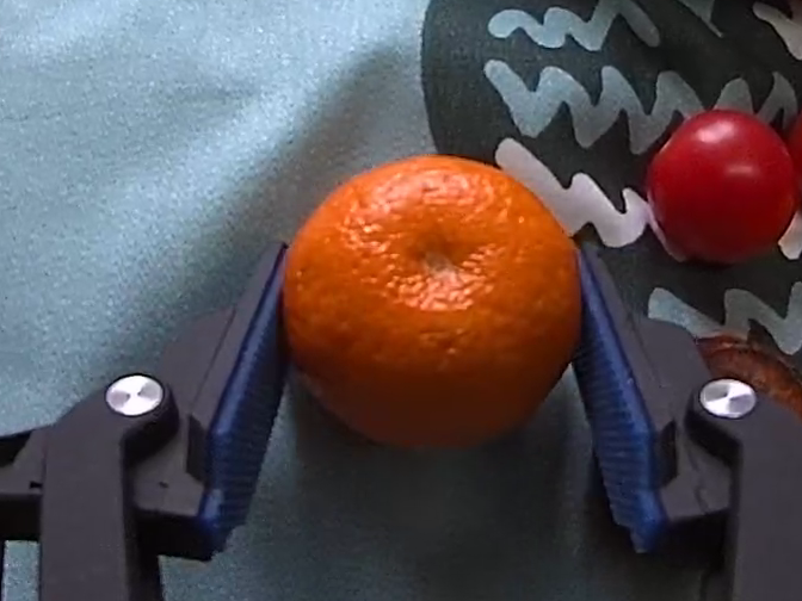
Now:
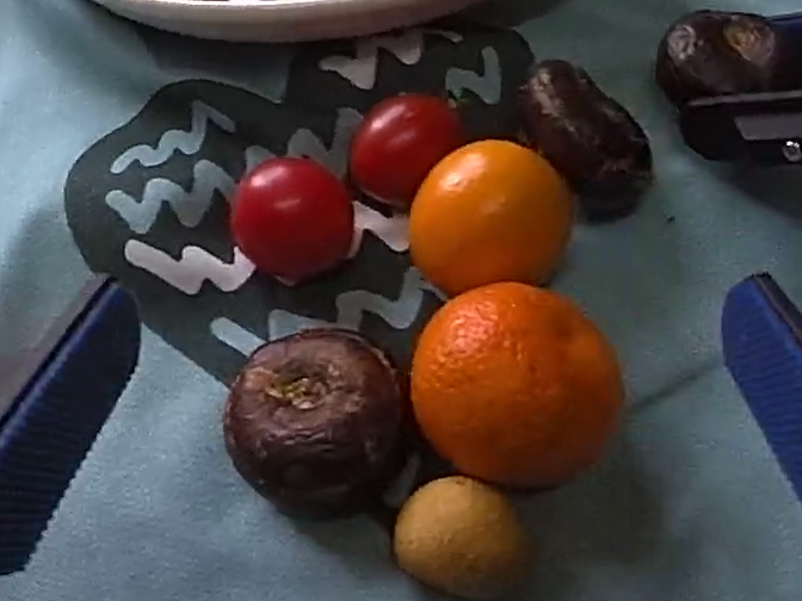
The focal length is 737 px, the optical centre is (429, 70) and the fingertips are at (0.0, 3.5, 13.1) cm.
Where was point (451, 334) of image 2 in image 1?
out of view
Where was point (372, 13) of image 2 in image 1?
out of view
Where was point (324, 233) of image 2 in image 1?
[771, 223]
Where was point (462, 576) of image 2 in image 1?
out of view
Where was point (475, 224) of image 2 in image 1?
out of view
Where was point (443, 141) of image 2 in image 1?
out of view
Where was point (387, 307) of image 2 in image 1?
[775, 322]
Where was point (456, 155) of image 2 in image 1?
out of view
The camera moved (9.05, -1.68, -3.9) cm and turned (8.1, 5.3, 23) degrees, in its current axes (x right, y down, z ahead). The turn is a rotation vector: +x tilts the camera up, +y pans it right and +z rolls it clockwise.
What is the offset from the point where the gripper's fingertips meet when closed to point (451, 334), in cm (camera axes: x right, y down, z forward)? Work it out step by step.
Match in image 1: out of view, so can't triangulate
Estimated depth ≈ 13.5 cm
Right of the camera ≈ 0.4 cm
Down from the camera ≈ 5.1 cm
Offset = (right, down, depth) − fingertips = (0.4, 5.1, 13.5) − (0.0, 3.5, 13.1) = (0.4, 1.6, 0.4) cm
Between the fingers? maybe
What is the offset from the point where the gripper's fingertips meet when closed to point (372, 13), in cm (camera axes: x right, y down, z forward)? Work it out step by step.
Match in image 1: out of view, so can't triangulate
Estimated depth ≈ 20.5 cm
Right of the camera = (x − centre x) × depth / focal length = (372 − 429) × 20.5 / 737 = -1.6 cm
Down from the camera = (y − centre y) × depth / focal length = (13 − 70) × 20.5 / 737 = -1.6 cm
Offset = (right, down, depth) − fingertips = (-1.6, -1.6, 20.5) − (0.0, 3.5, 13.1) = (-1.6, -5.1, 7.4) cm
Between the fingers? no
